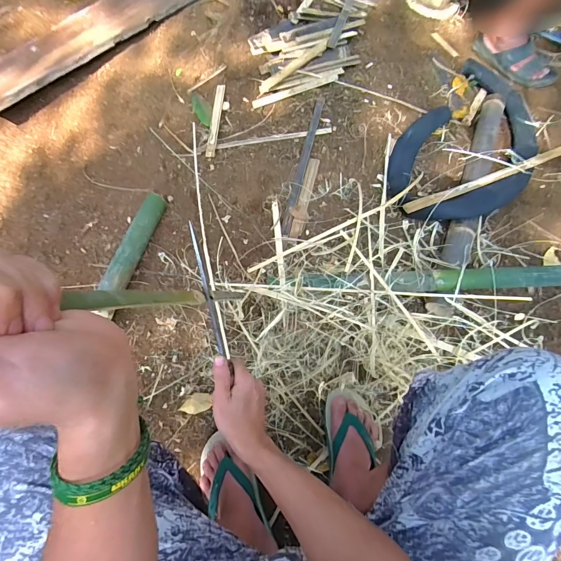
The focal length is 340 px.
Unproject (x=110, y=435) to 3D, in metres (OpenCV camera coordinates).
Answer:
(-0.096, 0.088, 0.193)

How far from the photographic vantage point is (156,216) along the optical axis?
0.874m

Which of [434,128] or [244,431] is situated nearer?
[244,431]

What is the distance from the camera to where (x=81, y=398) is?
0.165 meters

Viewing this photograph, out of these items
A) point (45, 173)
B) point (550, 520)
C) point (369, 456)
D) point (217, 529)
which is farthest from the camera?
point (45, 173)

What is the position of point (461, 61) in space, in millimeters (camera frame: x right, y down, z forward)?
(626, -760, 1180)

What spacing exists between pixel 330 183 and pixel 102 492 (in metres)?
0.864

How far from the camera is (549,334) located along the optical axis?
0.812 m

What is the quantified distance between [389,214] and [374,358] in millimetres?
404

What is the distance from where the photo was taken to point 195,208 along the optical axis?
0.916 metres

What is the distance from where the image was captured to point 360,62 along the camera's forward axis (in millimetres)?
1049

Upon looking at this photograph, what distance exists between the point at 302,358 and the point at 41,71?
1.181 meters

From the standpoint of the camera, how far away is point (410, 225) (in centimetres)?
91.5

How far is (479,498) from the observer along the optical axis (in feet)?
1.171

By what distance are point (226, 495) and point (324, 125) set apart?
0.927m

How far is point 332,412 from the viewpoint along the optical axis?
28.18 inches

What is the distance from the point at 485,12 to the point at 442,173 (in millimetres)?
839

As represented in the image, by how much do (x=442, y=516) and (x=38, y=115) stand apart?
1.413 meters

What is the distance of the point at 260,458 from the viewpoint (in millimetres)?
442

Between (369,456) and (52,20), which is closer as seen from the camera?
(369,456)

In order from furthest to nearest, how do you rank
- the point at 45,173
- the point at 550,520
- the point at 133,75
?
the point at 133,75, the point at 45,173, the point at 550,520

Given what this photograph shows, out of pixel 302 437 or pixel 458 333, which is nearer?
pixel 302 437

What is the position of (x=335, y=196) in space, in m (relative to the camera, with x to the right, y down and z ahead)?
(0.150, -0.231, 0.939)
